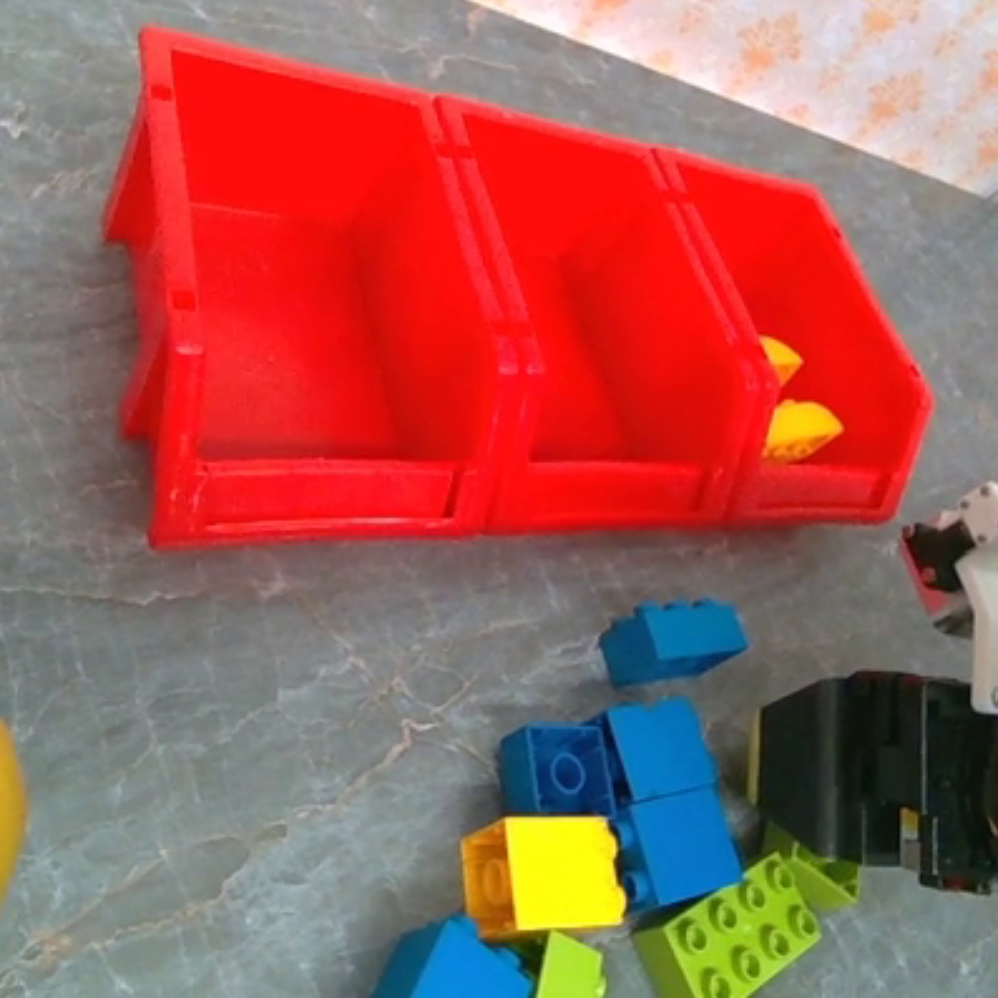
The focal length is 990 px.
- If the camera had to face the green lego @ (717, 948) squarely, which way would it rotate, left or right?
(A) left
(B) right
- (B)
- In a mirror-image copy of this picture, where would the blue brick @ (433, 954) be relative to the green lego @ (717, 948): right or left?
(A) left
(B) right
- (B)
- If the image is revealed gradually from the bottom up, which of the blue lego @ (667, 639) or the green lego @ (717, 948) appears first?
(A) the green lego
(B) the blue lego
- (A)
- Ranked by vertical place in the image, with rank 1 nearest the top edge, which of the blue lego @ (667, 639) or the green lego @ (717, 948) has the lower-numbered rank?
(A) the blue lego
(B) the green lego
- (A)
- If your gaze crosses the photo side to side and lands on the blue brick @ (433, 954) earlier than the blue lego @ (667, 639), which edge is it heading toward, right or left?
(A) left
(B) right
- (B)
